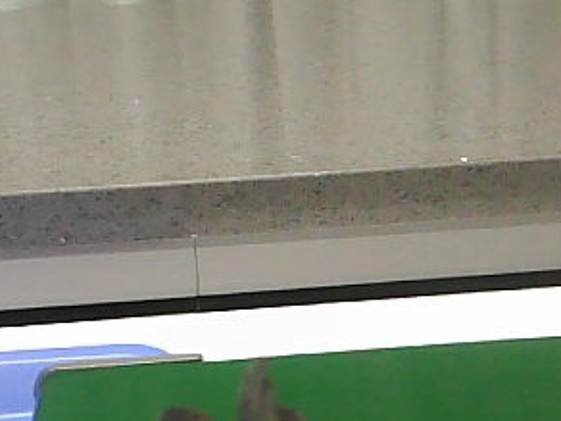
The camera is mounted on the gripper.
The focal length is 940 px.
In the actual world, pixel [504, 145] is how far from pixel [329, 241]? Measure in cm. 13.0 cm
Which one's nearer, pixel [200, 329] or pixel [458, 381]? pixel [458, 381]
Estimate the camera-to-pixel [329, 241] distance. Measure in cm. 62.2 cm
